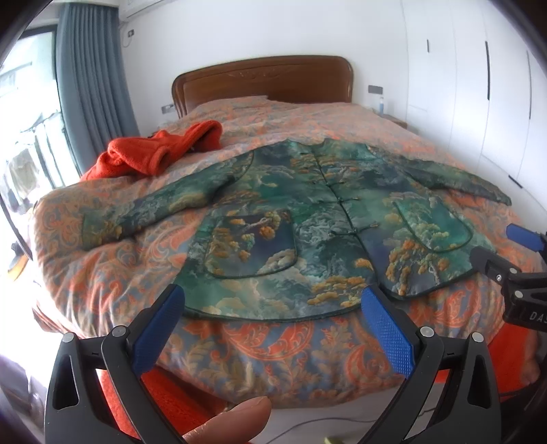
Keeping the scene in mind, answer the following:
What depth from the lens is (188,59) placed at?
1516 mm

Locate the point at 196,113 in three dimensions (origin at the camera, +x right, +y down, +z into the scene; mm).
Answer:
(-608, -916, 1479)

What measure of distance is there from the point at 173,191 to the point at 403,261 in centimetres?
48.6

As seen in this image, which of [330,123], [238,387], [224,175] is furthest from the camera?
[330,123]

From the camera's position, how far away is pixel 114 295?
242 mm

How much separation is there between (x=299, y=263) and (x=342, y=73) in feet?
6.572

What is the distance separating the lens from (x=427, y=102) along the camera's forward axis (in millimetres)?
1318

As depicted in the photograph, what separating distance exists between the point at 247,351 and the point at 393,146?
0.767 m

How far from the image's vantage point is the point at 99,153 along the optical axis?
141.9 centimetres

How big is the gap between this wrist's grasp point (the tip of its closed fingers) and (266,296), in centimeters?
12.0

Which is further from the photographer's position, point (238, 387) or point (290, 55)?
point (290, 55)

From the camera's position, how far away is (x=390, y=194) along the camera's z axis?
0.366 metres

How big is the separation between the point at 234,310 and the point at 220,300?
0.025 metres

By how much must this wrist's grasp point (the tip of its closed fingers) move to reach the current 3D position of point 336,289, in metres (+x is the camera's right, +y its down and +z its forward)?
(0.077, 0.040, 0.099)

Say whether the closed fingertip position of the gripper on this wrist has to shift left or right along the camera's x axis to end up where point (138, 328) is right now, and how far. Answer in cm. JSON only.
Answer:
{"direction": "left", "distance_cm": 5.8}

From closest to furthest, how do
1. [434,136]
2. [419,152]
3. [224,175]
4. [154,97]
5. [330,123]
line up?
[224,175] < [419,152] < [330,123] < [434,136] < [154,97]

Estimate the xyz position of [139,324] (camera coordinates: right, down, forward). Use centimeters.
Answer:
(-5.9, 4.5, 7.4)

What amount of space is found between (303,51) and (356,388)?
7.393 ft

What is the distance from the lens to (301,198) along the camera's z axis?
0.394 metres

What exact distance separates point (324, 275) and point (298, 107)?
1.574m

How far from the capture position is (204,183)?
0.476m

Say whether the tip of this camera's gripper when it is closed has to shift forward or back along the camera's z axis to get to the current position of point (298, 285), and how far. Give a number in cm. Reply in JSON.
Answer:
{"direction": "forward", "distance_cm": 11.3}

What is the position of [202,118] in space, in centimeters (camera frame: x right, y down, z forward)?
(-52.8, -82.1, 141.1)

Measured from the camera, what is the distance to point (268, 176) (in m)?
0.498

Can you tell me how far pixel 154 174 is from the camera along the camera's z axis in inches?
24.85

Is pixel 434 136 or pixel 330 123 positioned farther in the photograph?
pixel 434 136
